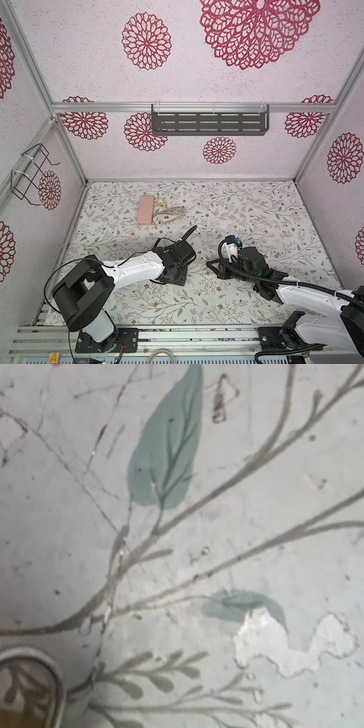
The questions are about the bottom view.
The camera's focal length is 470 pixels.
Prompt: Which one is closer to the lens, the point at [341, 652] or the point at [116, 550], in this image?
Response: point at [116, 550]

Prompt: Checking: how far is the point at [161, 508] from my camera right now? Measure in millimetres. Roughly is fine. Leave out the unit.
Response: 104

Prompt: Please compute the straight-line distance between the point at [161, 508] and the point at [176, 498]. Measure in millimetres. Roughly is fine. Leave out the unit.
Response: 4

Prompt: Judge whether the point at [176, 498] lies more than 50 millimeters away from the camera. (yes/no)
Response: yes

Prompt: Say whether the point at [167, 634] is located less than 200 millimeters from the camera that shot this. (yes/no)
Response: yes

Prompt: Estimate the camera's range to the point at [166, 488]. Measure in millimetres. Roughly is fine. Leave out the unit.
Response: 103

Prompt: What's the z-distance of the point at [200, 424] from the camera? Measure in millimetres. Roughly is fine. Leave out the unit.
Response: 102

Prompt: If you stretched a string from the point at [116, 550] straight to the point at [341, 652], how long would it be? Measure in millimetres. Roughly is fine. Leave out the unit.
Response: 62

